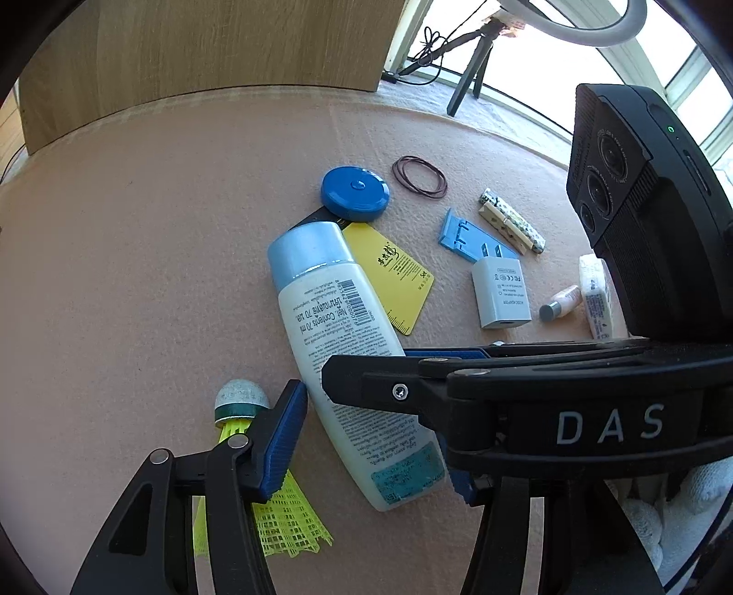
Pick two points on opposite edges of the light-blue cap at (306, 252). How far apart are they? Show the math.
Physical size ≈ 4.0 cm
Opposite edges: (270, 267), (343, 237)
Size in the image = sqrt((343 - 270)^2 + (267 - 237)^2) = 79 px
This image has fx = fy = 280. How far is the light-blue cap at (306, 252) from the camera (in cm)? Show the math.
Depth = focal length * physical size / size in the image = 280 * 4.0 / 79 = 14.2 cm
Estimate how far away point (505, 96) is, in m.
0.447
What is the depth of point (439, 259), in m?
0.198
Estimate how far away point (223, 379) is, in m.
0.128
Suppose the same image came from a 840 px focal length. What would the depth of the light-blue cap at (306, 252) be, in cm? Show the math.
Depth = focal length * physical size / size in the image = 840 * 4.0 / 79 = 42.5 cm
